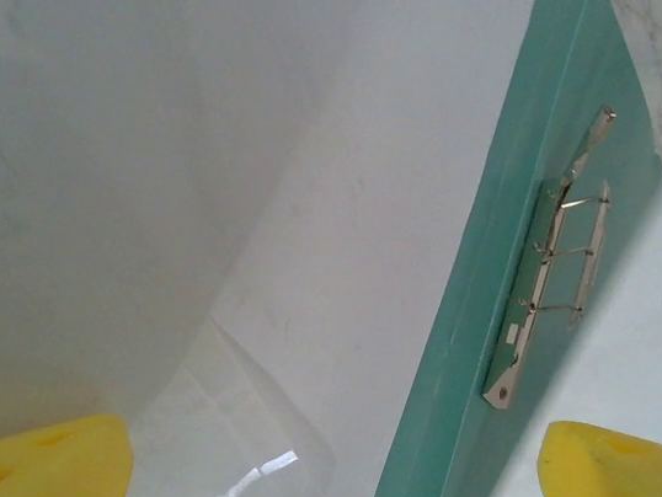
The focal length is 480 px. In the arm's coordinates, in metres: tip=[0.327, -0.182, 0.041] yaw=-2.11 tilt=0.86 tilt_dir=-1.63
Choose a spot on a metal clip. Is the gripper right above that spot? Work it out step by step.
Metal clip: pixel (524, 304)
Going straight down, the gripper lands at: (248, 402)
Error right in the picture ≈ 0.129 m
Error up in the picture ≈ 0.008 m
Picture right, in the arm's axes = (cos(yaw), sin(yaw)) = (cos(-2.11), sin(-2.11)) = (-0.513, -0.858)
Picture up, in the arm's axes = (-sin(yaw), cos(yaw)) = (0.858, -0.513)
Move = error right · picture right + error up · picture up = 0.129 · (-0.513, -0.858) + 0.008 · (0.858, -0.513) = (-0.059, -0.115) m
Goal = tip + move = (0.327, -0.182) + (-0.059, -0.115) = (0.268, -0.297) m
Distance to move = √((-0.059)² + (-0.115)²) = 0.129 m
Lined up (within 0.02 m)? 0.129 ≥ 0.02, so no
